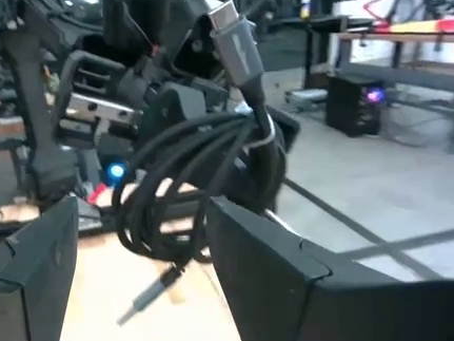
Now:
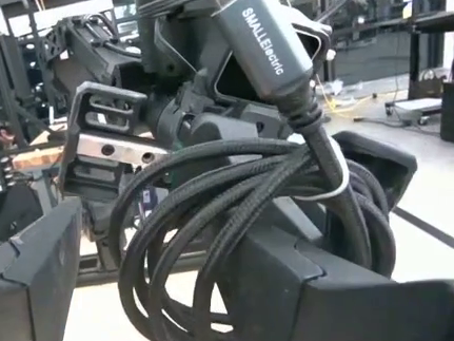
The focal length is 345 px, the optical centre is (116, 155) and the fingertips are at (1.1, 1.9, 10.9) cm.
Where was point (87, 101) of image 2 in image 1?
[77, 67]
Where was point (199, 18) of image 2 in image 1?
[154, 1]
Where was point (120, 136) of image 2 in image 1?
[100, 97]
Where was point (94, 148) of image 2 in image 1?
[82, 105]
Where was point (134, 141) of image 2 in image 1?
[110, 102]
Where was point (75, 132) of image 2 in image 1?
[68, 92]
